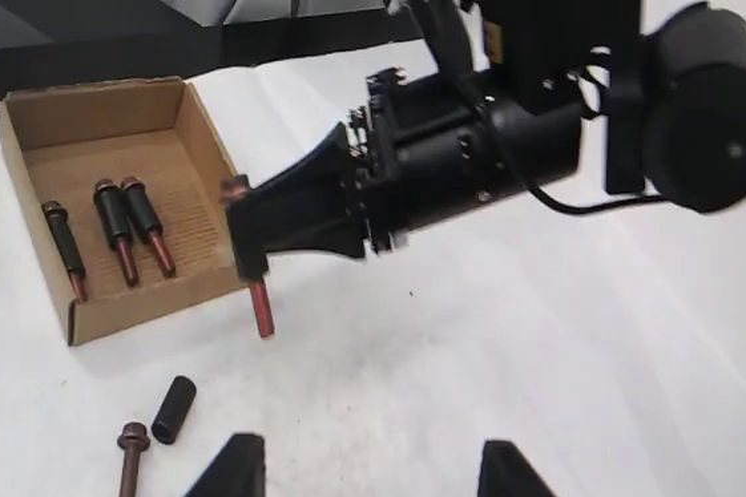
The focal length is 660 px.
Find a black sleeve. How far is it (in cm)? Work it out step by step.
Pixel: (174, 408)
Endpoints: (159, 442), (189, 379)
Apparent size = sqrt((189 - 159)^2 + (442 - 379)^2) = 70 px
Physical size: about 3.9 cm
Distance from the camera = focal length * physical size / apparent size = 660 * 3.9 / 70 = 36.8 cm
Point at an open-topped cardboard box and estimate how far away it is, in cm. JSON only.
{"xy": [154, 303], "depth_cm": 40.0}
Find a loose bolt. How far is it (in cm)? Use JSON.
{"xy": [124, 489], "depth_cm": 34.7}
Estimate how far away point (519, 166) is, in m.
0.291
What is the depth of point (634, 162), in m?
0.284
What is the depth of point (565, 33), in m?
0.264
